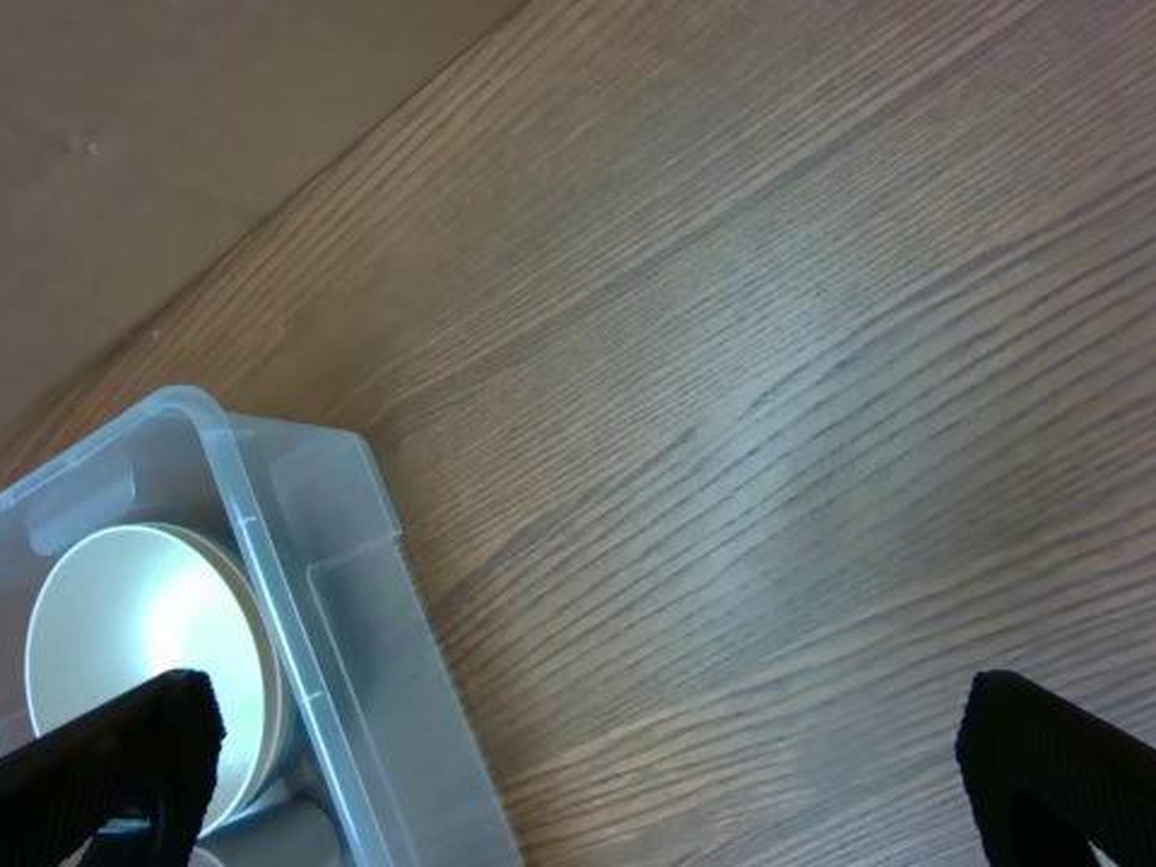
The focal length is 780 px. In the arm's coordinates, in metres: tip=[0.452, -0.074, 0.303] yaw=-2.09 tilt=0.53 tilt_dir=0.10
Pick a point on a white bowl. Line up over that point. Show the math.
White bowl: pixel (143, 605)
Spot straight below the gripper: (784, 498)
Error right in the picture ≈ -0.348 m
Error up in the picture ≈ -0.068 m
Picture right, in the arm's axes = (cos(yaw), sin(yaw)) = (cos(-2.09), sin(-2.09)) = (-0.496, -0.868)
Picture up, in the arm's axes = (-sin(yaw), cos(yaw)) = (0.868, -0.496)
Move = error right · picture right + error up · picture up = -0.348 · (-0.496, -0.868) + (-0.068) · (0.868, -0.496) = (0.114, 0.336) m
Target = tip + move = (0.452, -0.074) + (0.114, 0.336) = (0.566, 0.262) m
Distance to move = √(0.114² + 0.336²) = 0.355 m
Lined up before the move (within 0.02 m)? 0.355 ≥ 0.02, so no
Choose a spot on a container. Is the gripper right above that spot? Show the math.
Container: pixel (266, 482)
Spot straight below the gripper: (784, 498)
Error right in the picture ≈ -0.224 m
Error up in the picture ≈ 0.009 m
Picture right, in the arm's axes = (cos(yaw), sin(yaw)) = (cos(-2.09), sin(-2.09)) = (-0.496, -0.868)
Picture up, in the arm's axes = (-sin(yaw), cos(yaw)) = (0.868, -0.496)
Move = error right · picture right + error up · picture up = -0.224 · (-0.496, -0.868) + 0.009 · (0.868, -0.496) = (0.119, 0.190) m
Target = tip + move = (0.452, -0.074) + (0.119, 0.190) = (0.571, 0.116) m
Distance to move = √(0.119² + 0.190²) = 0.224 m
Lined up (within 0.02 m)? 0.224 ≥ 0.02, so no
